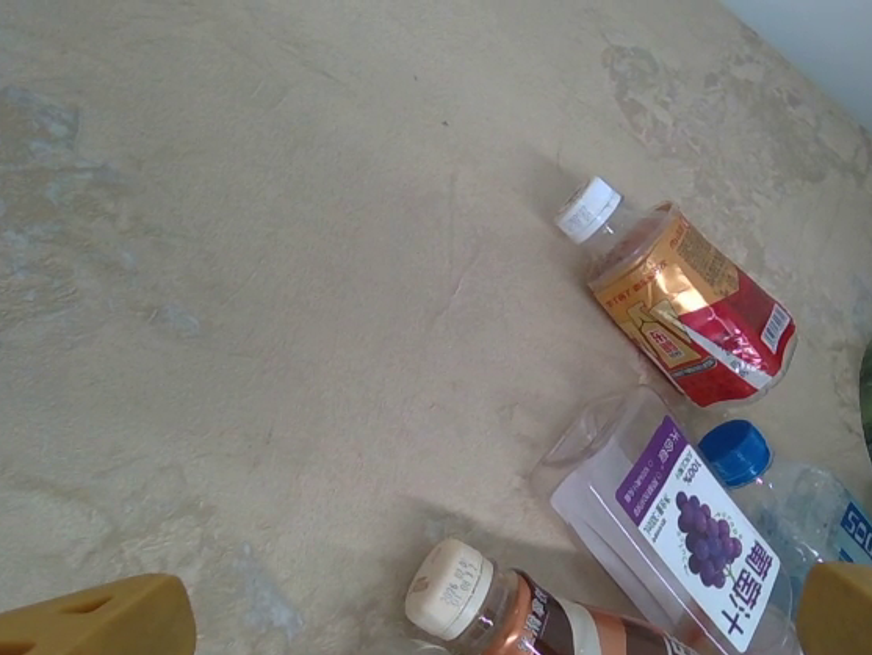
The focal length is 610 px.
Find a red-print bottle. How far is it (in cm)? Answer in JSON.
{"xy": [717, 336], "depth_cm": 28.5}
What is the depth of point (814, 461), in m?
0.39
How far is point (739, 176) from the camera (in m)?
0.43
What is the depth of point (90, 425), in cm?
18.8
